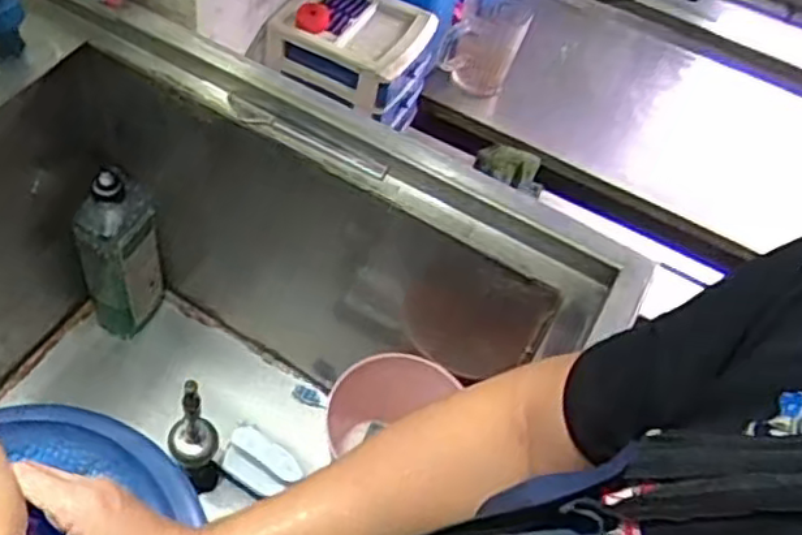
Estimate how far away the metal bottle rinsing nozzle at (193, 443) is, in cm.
85.0
